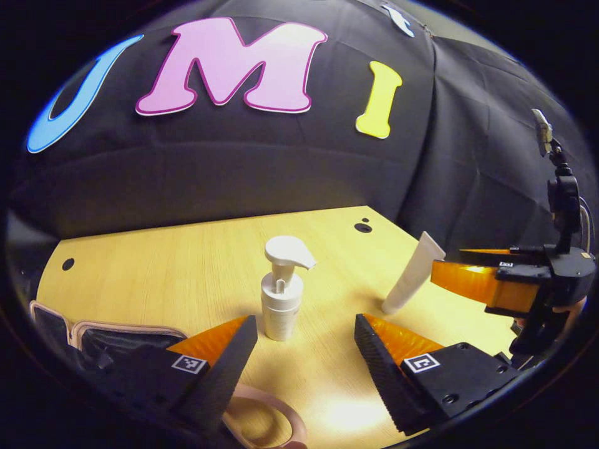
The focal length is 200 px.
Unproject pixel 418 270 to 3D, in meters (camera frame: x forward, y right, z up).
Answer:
(0.246, 0.170, -0.075)

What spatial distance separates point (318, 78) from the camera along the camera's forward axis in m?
0.339

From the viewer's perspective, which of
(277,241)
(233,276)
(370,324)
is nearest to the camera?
(370,324)

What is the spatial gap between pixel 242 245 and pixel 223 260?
0.067 meters

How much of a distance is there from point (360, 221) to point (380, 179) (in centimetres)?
19.4

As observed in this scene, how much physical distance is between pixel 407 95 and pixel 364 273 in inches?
25.98

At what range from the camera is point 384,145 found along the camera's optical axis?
1.817ft

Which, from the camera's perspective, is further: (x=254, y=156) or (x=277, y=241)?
(x=254, y=156)

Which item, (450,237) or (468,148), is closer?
(468,148)

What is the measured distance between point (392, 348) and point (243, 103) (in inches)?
17.87

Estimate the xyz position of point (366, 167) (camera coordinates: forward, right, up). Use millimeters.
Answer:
(583, 206, 203)

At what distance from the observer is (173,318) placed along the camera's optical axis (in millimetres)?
239

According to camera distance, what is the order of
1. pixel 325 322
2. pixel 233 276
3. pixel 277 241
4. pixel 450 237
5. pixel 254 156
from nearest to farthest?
pixel 277 241, pixel 325 322, pixel 233 276, pixel 254 156, pixel 450 237

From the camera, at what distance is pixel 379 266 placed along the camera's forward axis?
1.387 feet

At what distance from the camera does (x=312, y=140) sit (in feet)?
1.467

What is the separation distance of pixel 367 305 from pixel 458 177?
725 millimetres

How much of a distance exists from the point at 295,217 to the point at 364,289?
0.992ft

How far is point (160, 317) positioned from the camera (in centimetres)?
23.2

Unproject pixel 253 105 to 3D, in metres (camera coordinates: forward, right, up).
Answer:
(0.328, -0.096, 0.269)

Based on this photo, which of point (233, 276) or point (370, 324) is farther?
point (233, 276)

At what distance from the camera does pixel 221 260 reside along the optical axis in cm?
38.5

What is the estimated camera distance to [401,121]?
522 mm

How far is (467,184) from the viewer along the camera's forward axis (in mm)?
604
